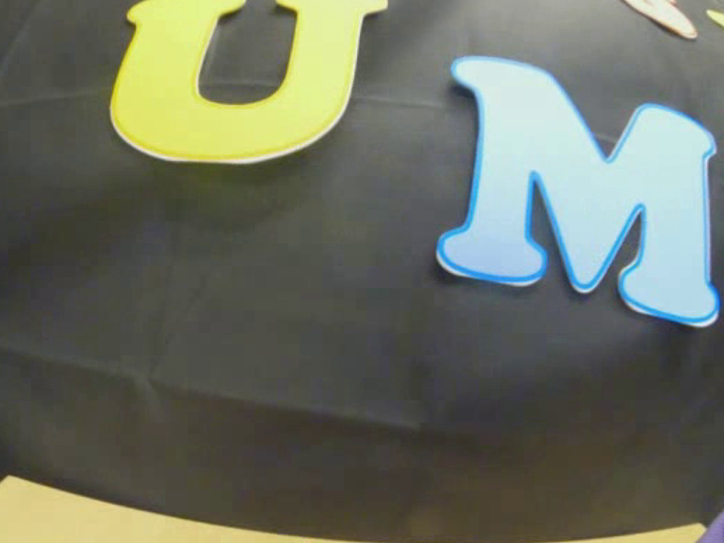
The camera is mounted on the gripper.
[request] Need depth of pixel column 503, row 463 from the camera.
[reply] That's 469 millimetres.
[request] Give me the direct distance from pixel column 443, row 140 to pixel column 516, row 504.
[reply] Estimated: 489 millimetres.
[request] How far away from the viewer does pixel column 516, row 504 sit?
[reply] It's roughly 479 millimetres from the lens.
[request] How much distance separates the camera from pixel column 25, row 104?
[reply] Estimated at 410 millimetres.
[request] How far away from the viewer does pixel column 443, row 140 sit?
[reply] It's roughly 419 millimetres from the lens.
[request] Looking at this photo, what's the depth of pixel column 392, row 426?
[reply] Around 455 millimetres.
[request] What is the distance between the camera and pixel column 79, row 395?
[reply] About 435 millimetres.
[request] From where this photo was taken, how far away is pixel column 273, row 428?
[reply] Around 448 millimetres.
